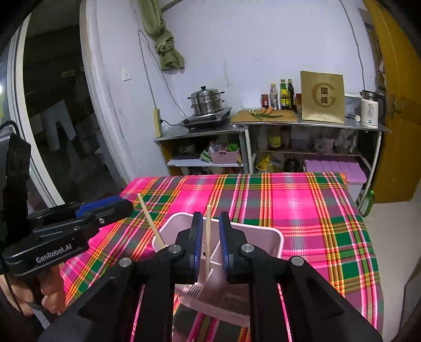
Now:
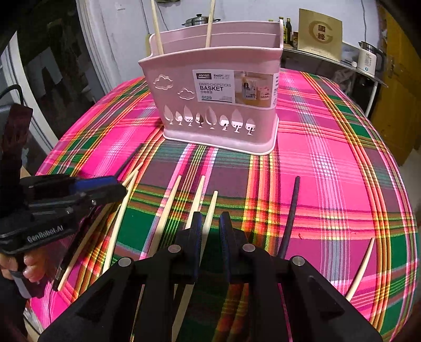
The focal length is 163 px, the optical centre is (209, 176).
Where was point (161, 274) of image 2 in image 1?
on the gripper
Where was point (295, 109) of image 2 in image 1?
hidden
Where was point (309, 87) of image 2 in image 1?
[313, 213]
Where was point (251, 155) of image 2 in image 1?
[242, 327]
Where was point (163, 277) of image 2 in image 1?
on the gripper
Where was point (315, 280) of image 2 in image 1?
on the gripper
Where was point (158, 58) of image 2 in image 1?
hidden
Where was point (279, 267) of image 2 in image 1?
on the gripper
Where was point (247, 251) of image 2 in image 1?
on the gripper
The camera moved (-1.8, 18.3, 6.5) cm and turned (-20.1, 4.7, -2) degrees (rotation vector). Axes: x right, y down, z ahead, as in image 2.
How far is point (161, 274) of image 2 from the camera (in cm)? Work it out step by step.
Same point in image 1: it moves with the camera, so can't triangulate
Estimated depth ≈ 5.9 cm
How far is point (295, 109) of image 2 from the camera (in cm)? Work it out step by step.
Same point in image 1: hidden, so can't triangulate
Estimated depth ≈ 22.0 cm
